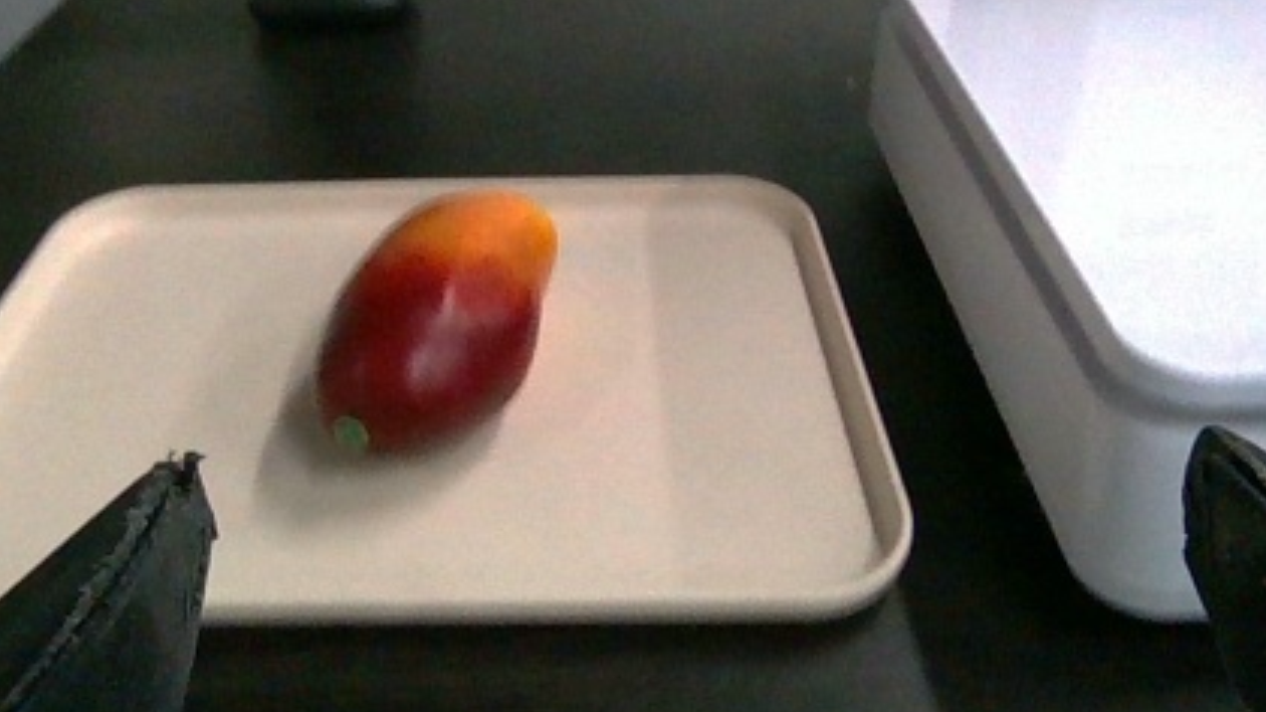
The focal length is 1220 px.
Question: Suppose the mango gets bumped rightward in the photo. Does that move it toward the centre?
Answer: yes

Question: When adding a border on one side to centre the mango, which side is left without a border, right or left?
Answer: right

